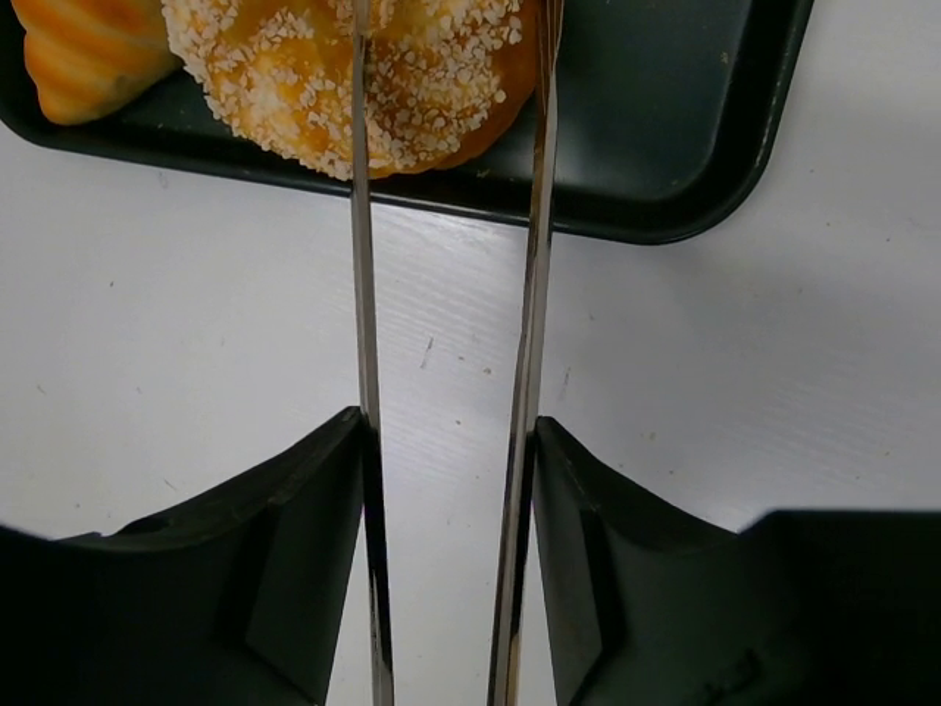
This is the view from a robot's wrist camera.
Question: The dark tray at x=674, y=84 sits toward which compass direction, east or west, if this photo was taken with the camera level and looking south?
A) east
B) west
Answer: B

Question: To remove the bread at x=96, y=52 from the shot by discarding one half, right or left, which half goes?
A) right
B) left
Answer: B

